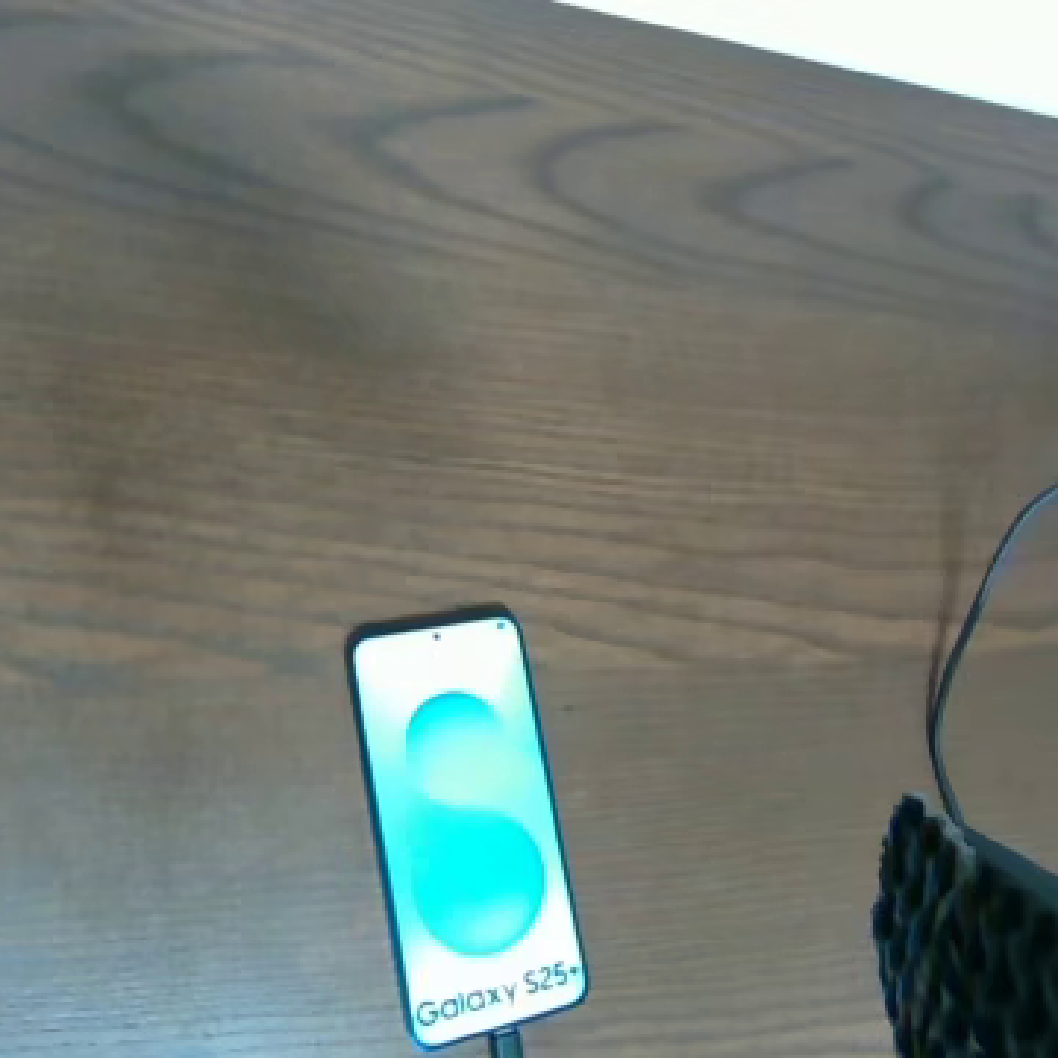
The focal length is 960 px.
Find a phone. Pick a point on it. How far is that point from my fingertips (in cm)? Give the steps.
Where the fingertips would meet: at (427, 867), depth ≈ 9.5 cm
Phone: at (465, 818), depth ≈ 37.6 cm
Ahead = object depth − fingertip depth = 37.6 − 9.5 = 28.1 cm
Right of the fingertips ≈ 1.2 cm
Down from the fingertips ≈ 8.0 cm
Straight-line distance = √(ahead² + right² + down²) = √(28.1² + 1.2² + 8.0²) = 29.2 cm
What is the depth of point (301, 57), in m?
0.44
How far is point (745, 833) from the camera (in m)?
0.42
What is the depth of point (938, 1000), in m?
0.09
